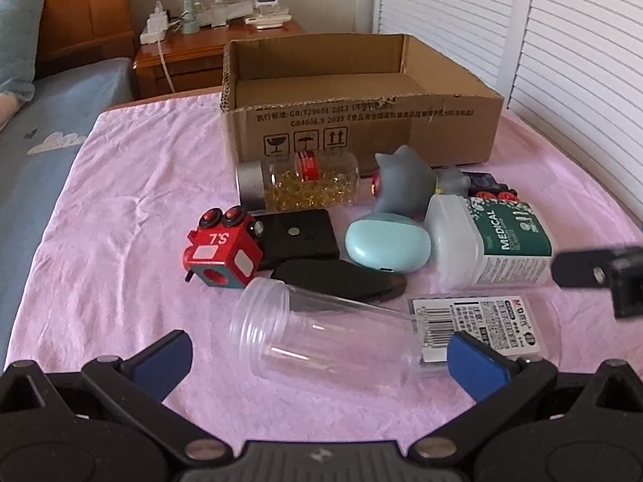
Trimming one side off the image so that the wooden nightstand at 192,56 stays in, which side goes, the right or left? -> right
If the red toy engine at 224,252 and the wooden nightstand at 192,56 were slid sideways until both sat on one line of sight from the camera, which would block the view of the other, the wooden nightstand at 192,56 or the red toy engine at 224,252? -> the red toy engine
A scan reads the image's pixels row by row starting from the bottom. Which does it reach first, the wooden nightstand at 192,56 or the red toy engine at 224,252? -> the red toy engine
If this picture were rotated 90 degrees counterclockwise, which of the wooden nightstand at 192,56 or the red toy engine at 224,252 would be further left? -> the wooden nightstand
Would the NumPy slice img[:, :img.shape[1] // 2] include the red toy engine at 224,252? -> yes
